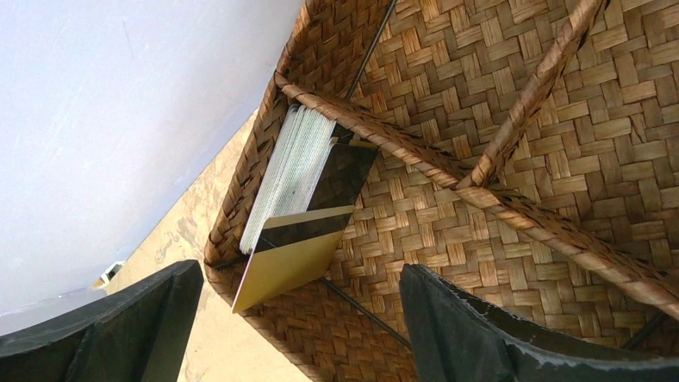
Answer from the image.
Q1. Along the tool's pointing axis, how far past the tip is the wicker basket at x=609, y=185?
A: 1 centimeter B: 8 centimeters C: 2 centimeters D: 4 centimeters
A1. D: 4 centimeters

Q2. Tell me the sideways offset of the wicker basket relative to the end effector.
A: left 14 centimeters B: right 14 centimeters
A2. B: right 14 centimeters

